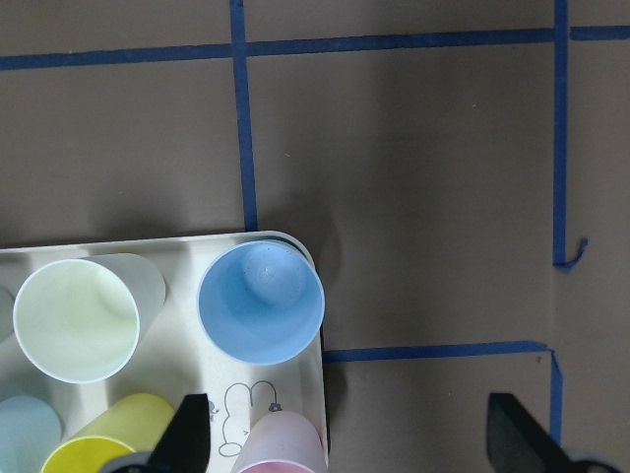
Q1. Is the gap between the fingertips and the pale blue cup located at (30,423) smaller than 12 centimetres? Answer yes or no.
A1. No

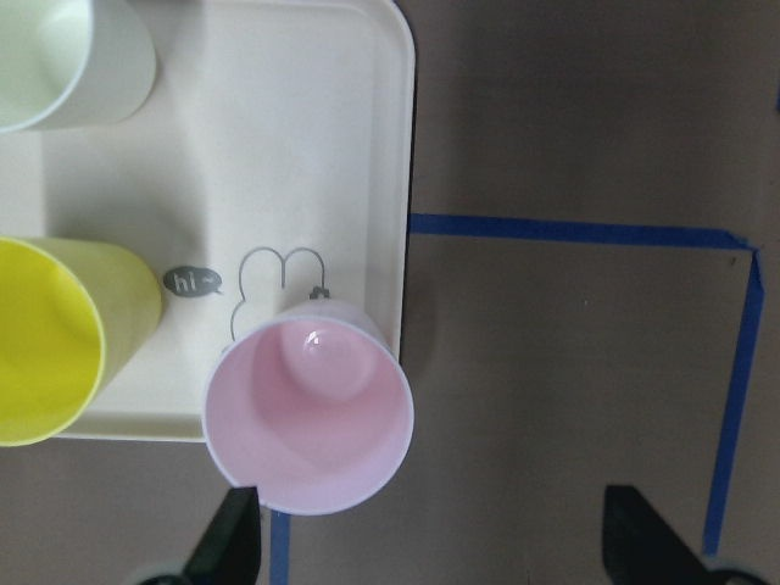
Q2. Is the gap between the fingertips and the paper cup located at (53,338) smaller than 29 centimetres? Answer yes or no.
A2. Yes

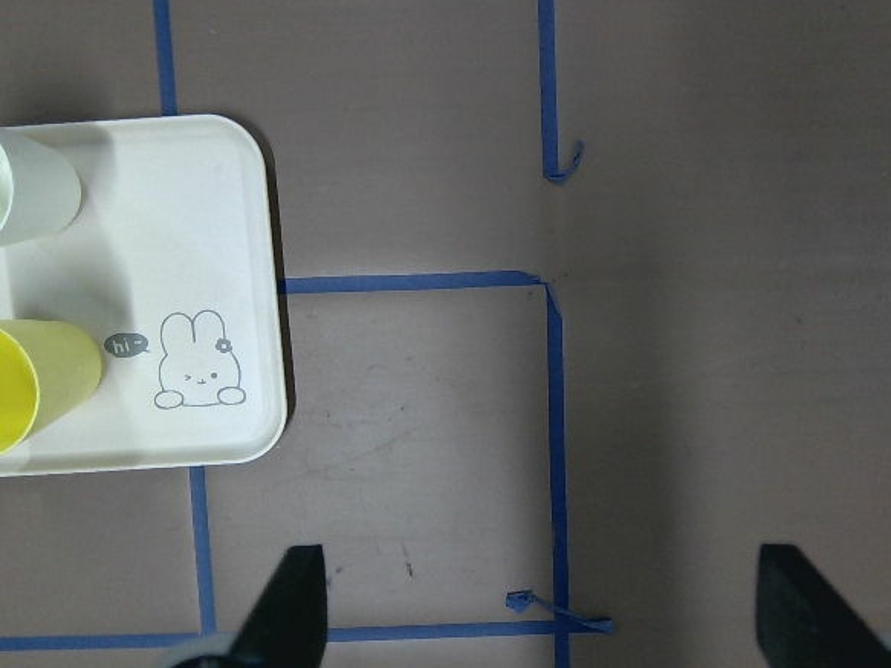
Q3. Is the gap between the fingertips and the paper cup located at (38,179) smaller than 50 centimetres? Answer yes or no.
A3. Yes

